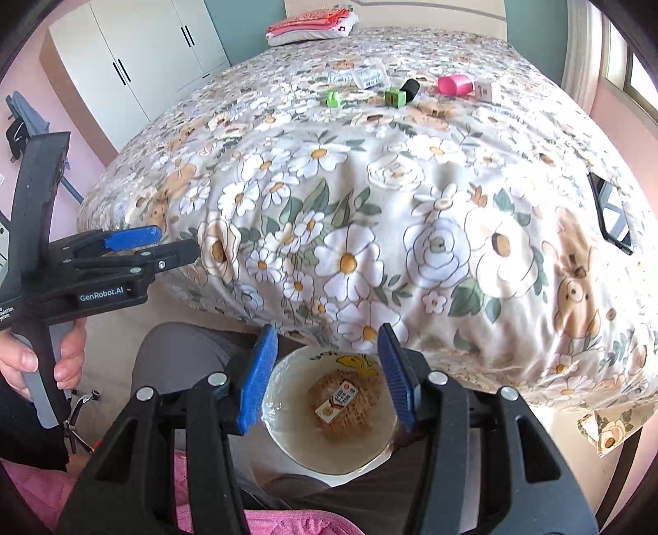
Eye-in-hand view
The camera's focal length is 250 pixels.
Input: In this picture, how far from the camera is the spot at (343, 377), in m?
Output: approx. 0.641 m
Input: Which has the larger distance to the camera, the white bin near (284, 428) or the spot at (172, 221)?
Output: the white bin near (284, 428)
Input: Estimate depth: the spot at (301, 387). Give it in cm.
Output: approx. 55.3 cm
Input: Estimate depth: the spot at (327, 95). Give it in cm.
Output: approx. 46.0 cm
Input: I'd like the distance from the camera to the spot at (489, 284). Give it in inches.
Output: approx. 7.3 in
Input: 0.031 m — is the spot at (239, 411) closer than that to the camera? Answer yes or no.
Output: no
